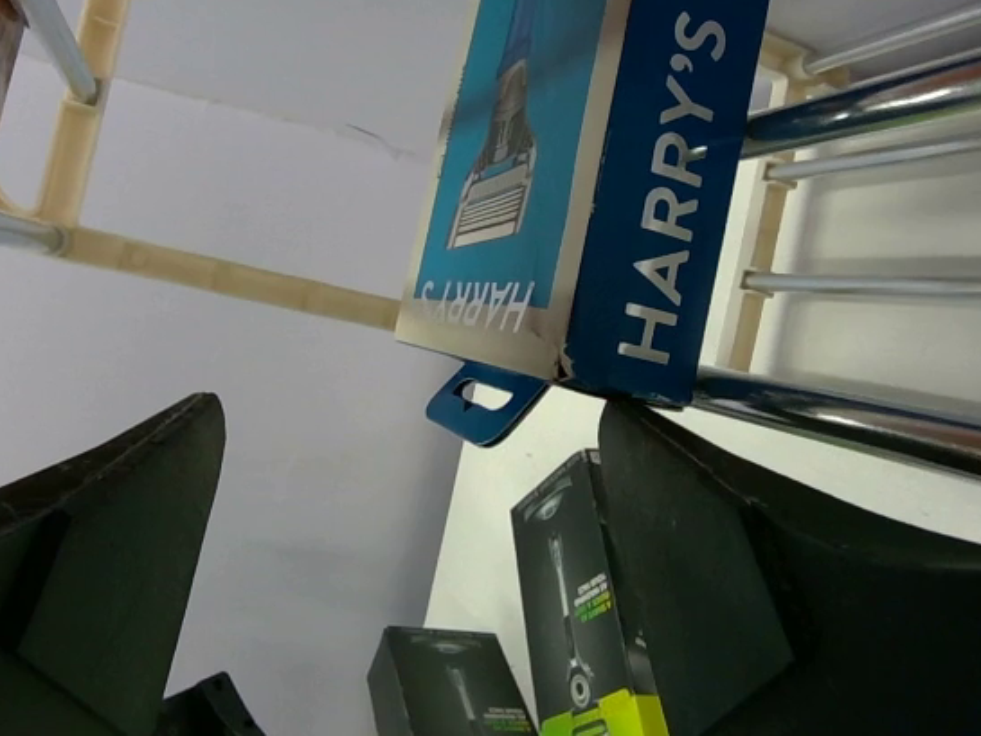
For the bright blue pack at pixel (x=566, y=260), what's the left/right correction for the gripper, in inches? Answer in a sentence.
Taken left-right from the claw, the bright blue pack at pixel (x=566, y=260) is located 1.3 in to the right.
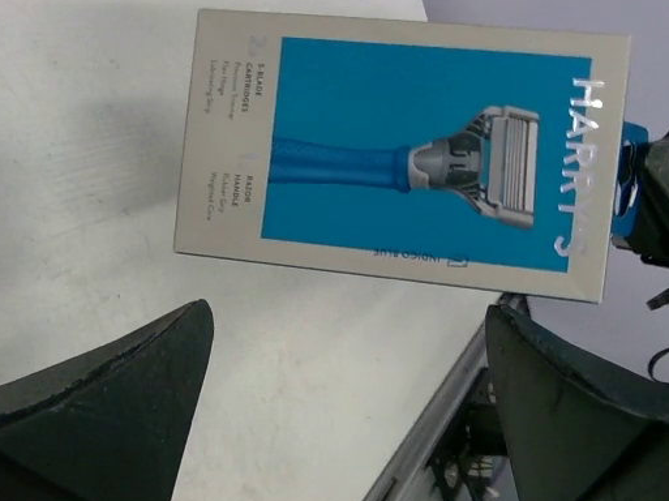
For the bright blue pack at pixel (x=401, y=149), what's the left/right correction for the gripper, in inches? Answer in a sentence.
Taken left-right from the claw, the bright blue pack at pixel (x=401, y=149) is located 0.7 in to the right.
